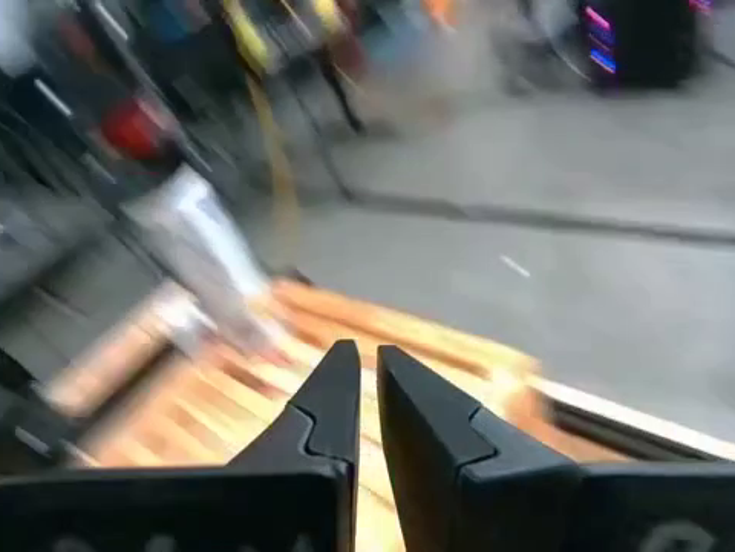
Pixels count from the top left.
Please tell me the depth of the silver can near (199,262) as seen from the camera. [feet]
1.2 feet
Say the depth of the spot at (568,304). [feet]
5.6 feet
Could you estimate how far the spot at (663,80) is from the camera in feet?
8.3 feet
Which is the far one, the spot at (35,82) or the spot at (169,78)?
the spot at (35,82)
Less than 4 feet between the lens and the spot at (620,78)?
nope
